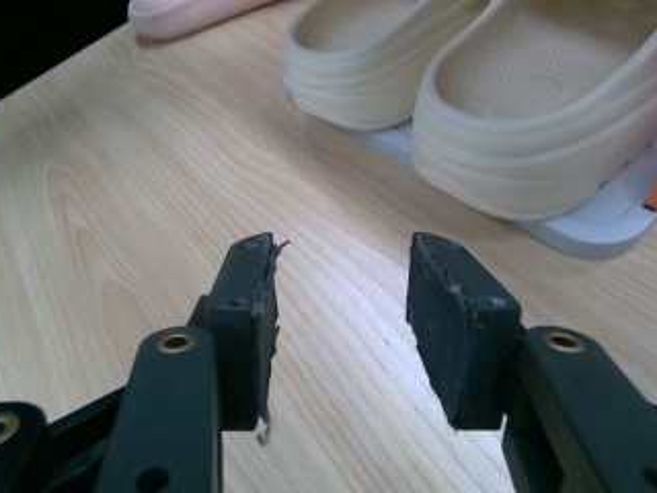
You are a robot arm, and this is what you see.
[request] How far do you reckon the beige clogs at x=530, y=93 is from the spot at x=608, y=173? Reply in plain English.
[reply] approx 5.0 centimeters
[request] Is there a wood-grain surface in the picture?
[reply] Yes, there is a light surface with a wood-grain pattern.
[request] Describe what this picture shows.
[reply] A black gripper with two worn jaws is open over a light wood-grain surface, with a pair of beige clog-like shoes on a pale rack and part of a pink item behind it.
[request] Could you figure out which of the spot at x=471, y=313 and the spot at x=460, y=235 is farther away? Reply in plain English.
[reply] The farther one is the spot at x=460, y=235.
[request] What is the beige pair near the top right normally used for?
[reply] Wearing on the feet
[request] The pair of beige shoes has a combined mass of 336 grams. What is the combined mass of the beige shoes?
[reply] 336 grams
